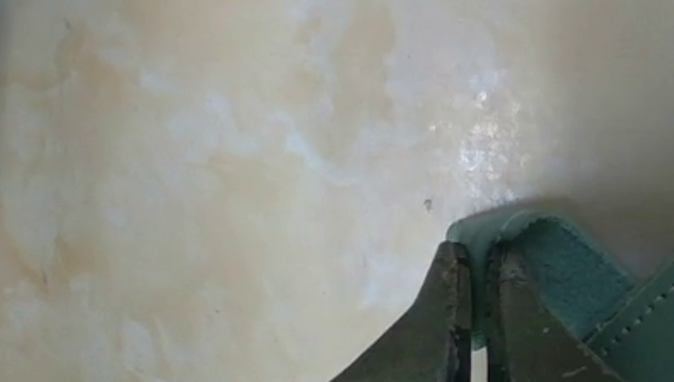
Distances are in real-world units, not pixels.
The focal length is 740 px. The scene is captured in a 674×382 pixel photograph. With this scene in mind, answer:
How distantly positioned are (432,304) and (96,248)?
144mm

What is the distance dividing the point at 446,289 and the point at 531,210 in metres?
0.04

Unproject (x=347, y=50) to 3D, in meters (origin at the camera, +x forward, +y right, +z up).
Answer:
(0.162, 0.003, 0.031)

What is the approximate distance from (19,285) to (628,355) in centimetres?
19.6

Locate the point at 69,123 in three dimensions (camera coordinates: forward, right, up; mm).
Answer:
(222, -72, 19)

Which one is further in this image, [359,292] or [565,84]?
[359,292]

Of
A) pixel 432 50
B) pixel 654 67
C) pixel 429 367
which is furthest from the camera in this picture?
pixel 432 50

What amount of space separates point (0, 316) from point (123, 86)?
10.4 centimetres

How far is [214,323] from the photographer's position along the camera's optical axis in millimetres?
206

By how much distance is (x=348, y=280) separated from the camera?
6.93 inches

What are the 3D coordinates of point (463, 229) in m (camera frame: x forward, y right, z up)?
(0.149, 0.026, -0.008)

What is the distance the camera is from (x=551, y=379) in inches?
3.13

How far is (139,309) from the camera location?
223 millimetres

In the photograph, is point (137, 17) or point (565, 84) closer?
point (565, 84)

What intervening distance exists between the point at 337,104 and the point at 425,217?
0.105ft

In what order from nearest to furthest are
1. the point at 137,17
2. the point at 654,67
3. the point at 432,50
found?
the point at 654,67 < the point at 432,50 < the point at 137,17

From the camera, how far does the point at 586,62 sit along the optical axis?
0.429ft

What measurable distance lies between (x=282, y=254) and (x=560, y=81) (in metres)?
0.08

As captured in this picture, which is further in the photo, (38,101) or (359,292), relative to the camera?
(38,101)

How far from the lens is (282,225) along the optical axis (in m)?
0.18

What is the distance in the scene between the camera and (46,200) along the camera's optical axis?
0.24 m

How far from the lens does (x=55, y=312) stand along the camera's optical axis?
0.25m

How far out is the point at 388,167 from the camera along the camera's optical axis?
0.16 m
